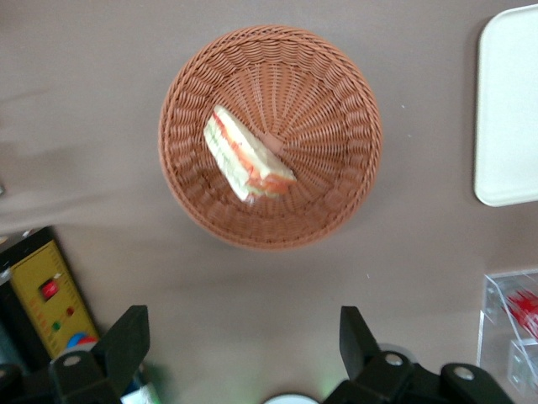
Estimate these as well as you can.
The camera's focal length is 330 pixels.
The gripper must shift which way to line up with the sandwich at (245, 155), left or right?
Left.
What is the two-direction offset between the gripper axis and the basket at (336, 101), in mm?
Right: 103mm; up: 146mm.
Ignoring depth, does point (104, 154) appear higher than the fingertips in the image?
Yep.
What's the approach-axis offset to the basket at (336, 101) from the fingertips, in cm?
30.8cm.
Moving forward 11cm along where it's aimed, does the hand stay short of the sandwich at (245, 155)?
Yep.
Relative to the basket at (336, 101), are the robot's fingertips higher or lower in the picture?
Lower.
